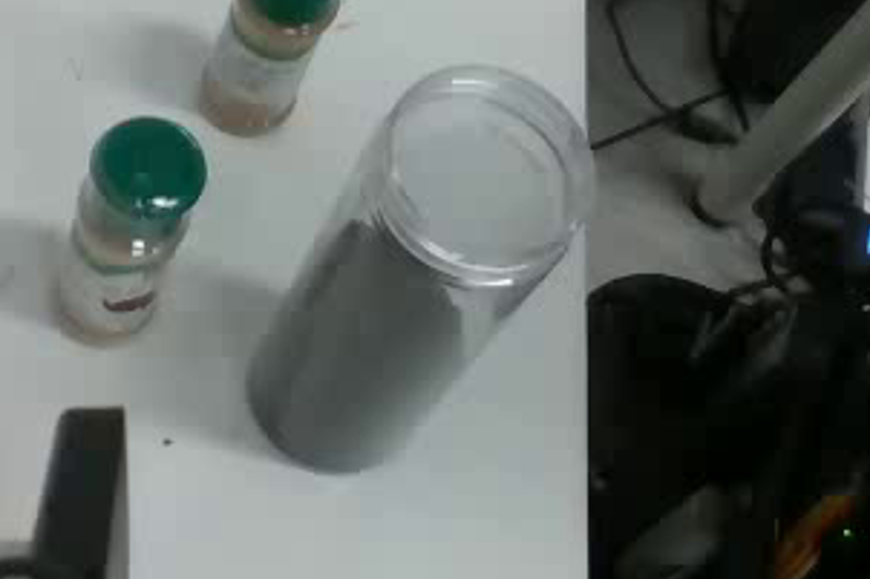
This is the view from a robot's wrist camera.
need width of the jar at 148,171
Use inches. approximately 1.4 inches
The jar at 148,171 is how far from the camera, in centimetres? approximately 54.7 centimetres
